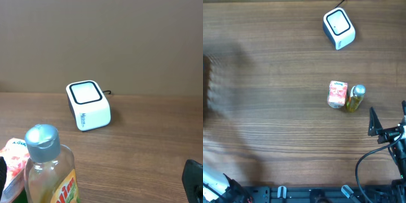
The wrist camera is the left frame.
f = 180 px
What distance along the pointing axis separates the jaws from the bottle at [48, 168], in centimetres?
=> around 5.9 cm
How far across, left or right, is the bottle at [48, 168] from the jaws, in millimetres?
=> left by 44 mm
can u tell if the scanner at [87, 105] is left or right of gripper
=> left
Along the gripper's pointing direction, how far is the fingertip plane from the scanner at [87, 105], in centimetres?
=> around 32.9 cm
